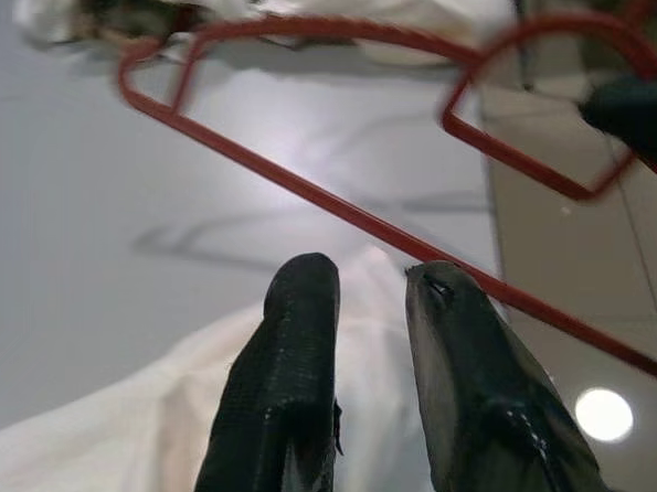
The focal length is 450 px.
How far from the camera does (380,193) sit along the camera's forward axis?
9.82 inches

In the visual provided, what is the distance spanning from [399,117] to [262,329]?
232 millimetres

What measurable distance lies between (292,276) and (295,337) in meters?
0.02

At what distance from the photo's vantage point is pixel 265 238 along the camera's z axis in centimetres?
25.7

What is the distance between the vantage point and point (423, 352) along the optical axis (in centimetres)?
8.2

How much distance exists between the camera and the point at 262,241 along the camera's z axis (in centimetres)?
25.7

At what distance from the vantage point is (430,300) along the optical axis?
0.266ft

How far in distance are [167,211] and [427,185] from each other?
0.17 metres

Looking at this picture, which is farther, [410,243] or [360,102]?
[360,102]

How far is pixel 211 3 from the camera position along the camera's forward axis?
13.19 inches

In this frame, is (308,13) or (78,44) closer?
(308,13)

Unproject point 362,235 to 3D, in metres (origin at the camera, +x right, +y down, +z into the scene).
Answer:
(0.018, -0.005, 0.237)

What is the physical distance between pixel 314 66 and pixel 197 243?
15.9cm

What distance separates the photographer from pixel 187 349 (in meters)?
0.20

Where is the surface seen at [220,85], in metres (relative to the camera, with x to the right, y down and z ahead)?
(-0.085, -0.127, 0.351)

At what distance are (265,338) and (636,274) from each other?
0.96 metres

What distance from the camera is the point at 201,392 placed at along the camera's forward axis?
0.17 metres

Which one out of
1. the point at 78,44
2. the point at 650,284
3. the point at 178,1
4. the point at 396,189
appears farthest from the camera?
the point at 650,284

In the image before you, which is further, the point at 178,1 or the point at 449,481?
the point at 178,1

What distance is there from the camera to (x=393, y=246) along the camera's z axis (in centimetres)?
22.9

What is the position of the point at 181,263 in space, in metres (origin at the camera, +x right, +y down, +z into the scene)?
(-0.088, 0.010, 0.268)

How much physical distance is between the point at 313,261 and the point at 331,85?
0.25 meters

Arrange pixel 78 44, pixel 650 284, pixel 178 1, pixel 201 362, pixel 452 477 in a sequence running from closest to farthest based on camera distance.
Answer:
1. pixel 452 477
2. pixel 201 362
3. pixel 178 1
4. pixel 78 44
5. pixel 650 284
